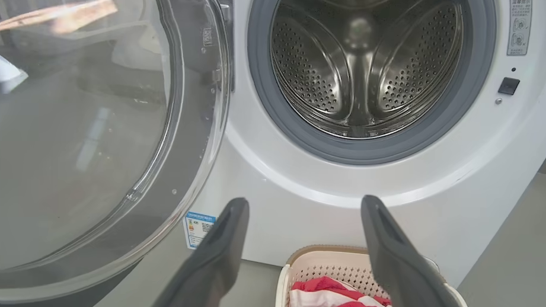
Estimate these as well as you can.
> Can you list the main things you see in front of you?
Washing machine, basket, red and white cloth
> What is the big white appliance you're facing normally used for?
Washing clothes
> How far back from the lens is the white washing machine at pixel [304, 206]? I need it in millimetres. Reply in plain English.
About 531 millimeters from the camera.
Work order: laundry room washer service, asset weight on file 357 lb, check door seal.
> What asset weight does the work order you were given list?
357 lb
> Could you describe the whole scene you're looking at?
A white front-loading machine stands with its round door swung open to the left, showing an empty-looking metal drum. Below it, a cream basket holding red and white fabric sits between the two dark gripper fingers.
